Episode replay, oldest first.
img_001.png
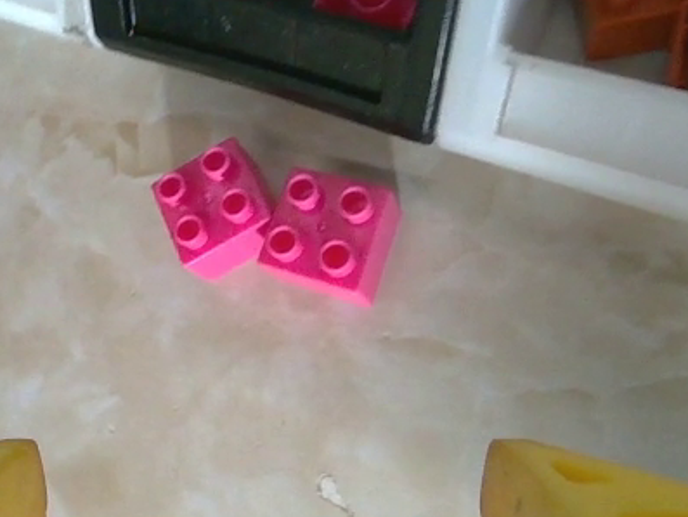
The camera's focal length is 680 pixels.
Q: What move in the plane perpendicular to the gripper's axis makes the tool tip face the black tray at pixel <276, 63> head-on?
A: Right by 5 mm, up by 26 mm
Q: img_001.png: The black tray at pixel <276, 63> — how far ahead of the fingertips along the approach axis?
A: 129 mm
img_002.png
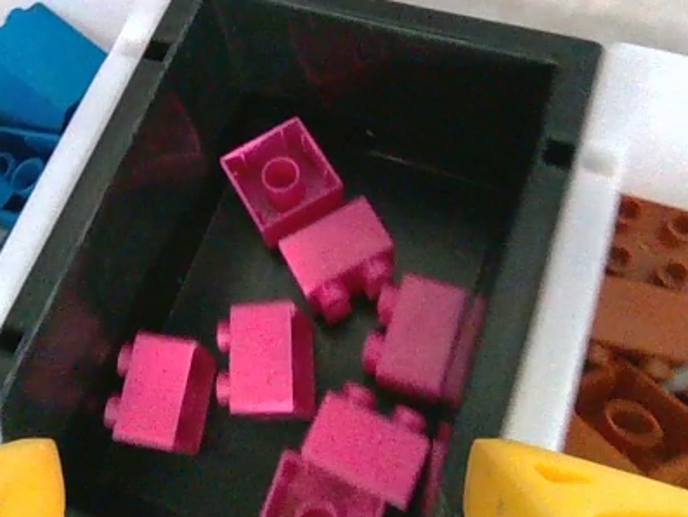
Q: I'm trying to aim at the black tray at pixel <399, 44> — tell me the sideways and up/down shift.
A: Right by 39 mm, up by 33 mm
